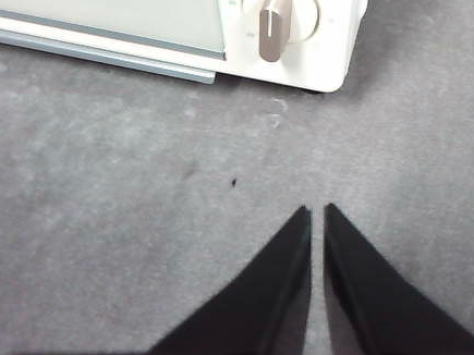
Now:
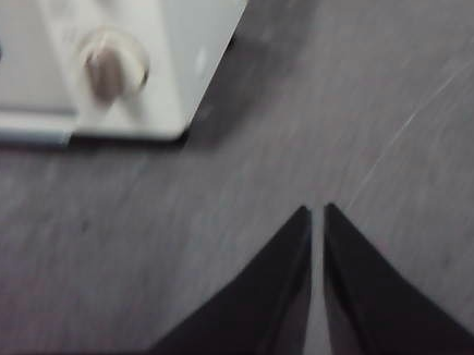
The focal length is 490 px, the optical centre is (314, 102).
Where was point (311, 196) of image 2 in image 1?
[471, 175]
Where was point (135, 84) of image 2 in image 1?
[302, 34]
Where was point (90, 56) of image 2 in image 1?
[265, 10]
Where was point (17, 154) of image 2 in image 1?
[151, 79]
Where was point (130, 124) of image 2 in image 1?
[282, 73]
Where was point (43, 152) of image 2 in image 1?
[177, 81]
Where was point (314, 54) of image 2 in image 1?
out of view
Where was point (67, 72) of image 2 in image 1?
[224, 13]
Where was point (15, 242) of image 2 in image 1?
[165, 190]
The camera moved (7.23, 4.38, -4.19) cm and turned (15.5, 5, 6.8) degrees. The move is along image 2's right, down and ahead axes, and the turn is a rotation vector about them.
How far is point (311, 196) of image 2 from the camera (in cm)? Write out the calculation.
Same point in image 1: (471, 175)
Lens distortion: small
Without the rotation = (471, 175) rotated by (-15.5, -5, -6.8) degrees = (451, 297)
Parallax in x = 451 - 311 = 140 px
Pixels from centre = 451 - 314 = 137 px
Depth = (focal length * move right - pixels from centre * move ahead) / parallax = (490 * 7.23 - 137 * (-4.19)) / 140 = (3542.7 - (-574.03)) / 140 = 4116.73 / 140 = 29.4 cm
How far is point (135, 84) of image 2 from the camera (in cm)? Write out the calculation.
Same point in image 1: (302, 34)
Lens distortion: small
Without the rotation = (302, 34) rotated by (-15.5, -5, -6.8) degrees = (259, 172)
Parallax in x = 259 - 135 = 124 px
Pixels from centre = 259 - 314 = -55 px
Depth = (focal length * move right - pixels from centre * move ahead) / parallax = (490 * 7.23 - (-55) * (-4.19)) / 124 = (3542.7 - 230.45) / 124 = 3312.25 / 124 = 26.7 cm
